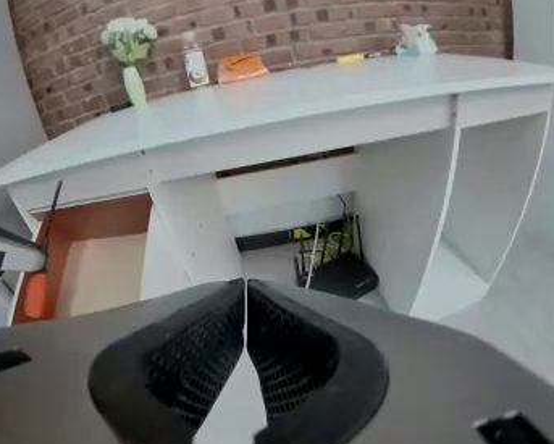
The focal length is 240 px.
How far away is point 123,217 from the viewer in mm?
414

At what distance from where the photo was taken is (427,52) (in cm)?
59.2

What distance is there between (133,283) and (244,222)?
0.644m

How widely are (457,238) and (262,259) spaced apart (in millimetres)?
771

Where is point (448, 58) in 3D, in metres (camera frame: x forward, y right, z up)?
(0.491, 0.471, 0.399)

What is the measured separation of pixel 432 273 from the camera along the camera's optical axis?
0.787 m

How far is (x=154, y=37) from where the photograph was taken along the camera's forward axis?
0.545 meters

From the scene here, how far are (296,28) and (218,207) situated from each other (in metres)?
0.665

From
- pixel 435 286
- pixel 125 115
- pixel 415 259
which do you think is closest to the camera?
pixel 125 115

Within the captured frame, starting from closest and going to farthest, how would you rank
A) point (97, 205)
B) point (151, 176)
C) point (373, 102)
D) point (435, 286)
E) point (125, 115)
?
1. point (373, 102)
2. point (151, 176)
3. point (97, 205)
4. point (125, 115)
5. point (435, 286)

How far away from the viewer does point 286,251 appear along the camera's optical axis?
1115 millimetres

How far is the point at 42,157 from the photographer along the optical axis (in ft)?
1.010

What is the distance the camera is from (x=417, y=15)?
652mm

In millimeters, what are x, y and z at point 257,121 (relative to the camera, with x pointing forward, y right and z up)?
(250, -20, 108)

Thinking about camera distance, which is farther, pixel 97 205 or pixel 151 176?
pixel 97 205

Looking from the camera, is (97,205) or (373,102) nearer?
(373,102)

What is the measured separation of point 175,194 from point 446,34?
1.145 m

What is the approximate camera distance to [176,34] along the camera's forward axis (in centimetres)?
60.7

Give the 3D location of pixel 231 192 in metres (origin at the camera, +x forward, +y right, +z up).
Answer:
(0.834, -0.156, 0.098)

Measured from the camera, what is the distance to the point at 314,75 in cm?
48.8

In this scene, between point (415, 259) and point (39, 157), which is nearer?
point (39, 157)

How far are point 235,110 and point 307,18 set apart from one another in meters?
0.646

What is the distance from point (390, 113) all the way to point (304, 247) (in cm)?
82.4
